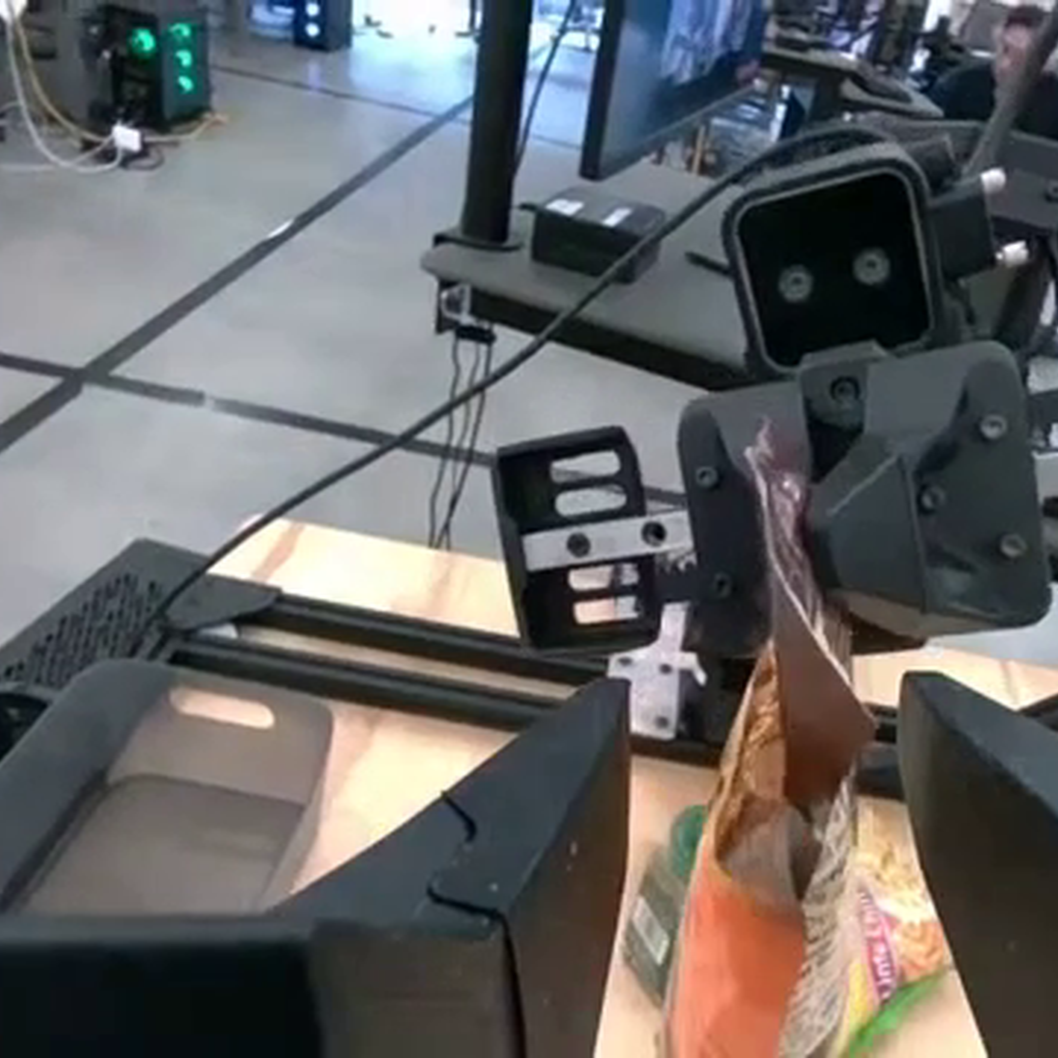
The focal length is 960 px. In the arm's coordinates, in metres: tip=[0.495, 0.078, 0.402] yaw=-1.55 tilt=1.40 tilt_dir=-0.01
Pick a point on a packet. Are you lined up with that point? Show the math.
Packet: pixel (809, 944)
Where the gripper would land if lowered straight down: (722, 822)
Error right in the picture ≈ 0.014 m
Error up in the picture ≈ -0.005 m
Picture right, in the arm's axes = (cos(yaw), sin(yaw)) = (cos(-1.55), sin(-1.55)) = (0.021, -1.000)
Picture up, in the arm's axes = (-sin(yaw), cos(yaw)) = (1.000, 0.021)
Move = error right × picture right + error up × picture up = 0.014 × (0.021, -1.000) + (-0.005) × (1.000, 0.021) = (-0.005, -0.014) m
Goal = tip + move = (0.495, 0.078) + (-0.005, -0.014) = (0.490, 0.064) m
Distance to move = √((-0.005)² + (-0.014)²) = 0.015 m
Lined up (within 0.02 m)? 0.015 < 0.02, so yes
